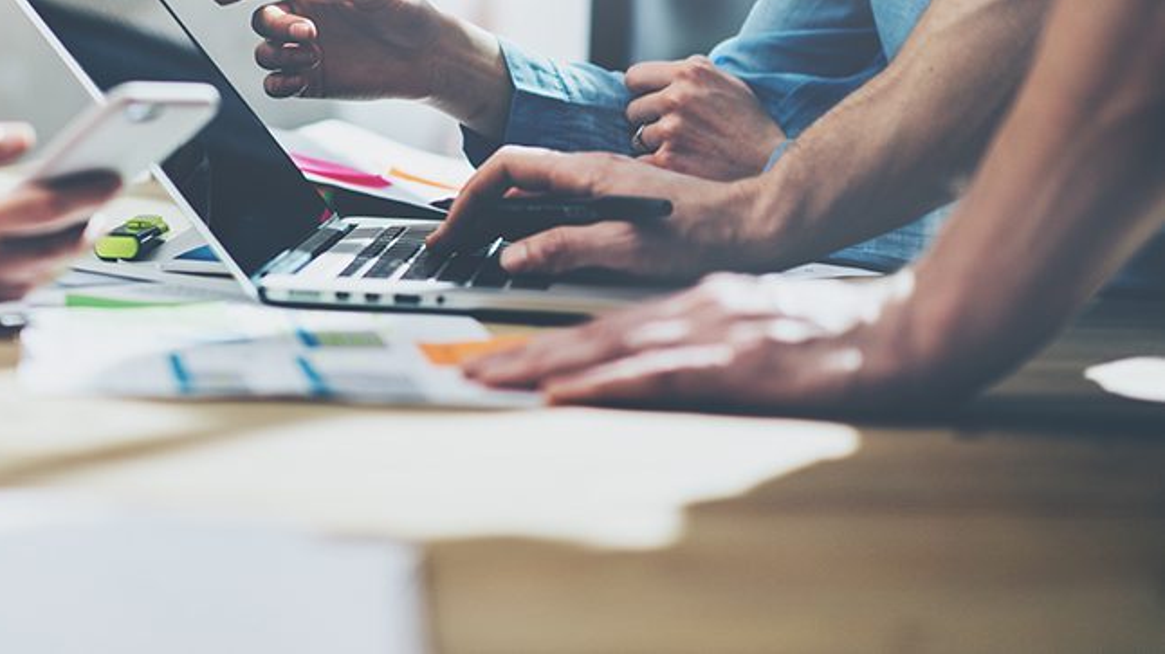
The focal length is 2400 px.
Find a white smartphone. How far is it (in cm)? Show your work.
Location: (128, 130)
Endpoints: (27, 173), (219, 94)
Span in the image = sqrt((219 - 27)^2 + (173 - 94)^2) = 208 px
Real span ≈ 8.2 cm
Depth = focal length * real span / span in the image = 2400 * 8.2 / 208 = 94.6 cm
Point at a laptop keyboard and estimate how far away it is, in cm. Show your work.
Location: (428, 265)
Endpoints: (356, 254), (547, 283)
Span in the image = sqrt((547 - 356)^2 + (283 - 254)^2) = 193 px
Real span ≈ 9.4 cm
Depth = focal length * real span / span in the image = 2400 * 9.4 / 193 = 116.9 cm
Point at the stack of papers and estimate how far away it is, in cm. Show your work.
Location: (258, 355)
Endpoints: (24, 345), (536, 399)
Span in the image = sqrt((536 - 24)^2 + (399 - 345)^2) = 515 px
Real span ≈ 21.7 cm
Depth = focal length * real span / span in the image = 2400 * 21.7 / 515 = 101.1 cm
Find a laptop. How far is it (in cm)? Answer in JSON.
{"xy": [238, 141], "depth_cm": 119.4}
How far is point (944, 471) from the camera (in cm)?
89.5
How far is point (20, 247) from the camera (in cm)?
102.9
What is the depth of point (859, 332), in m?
0.938
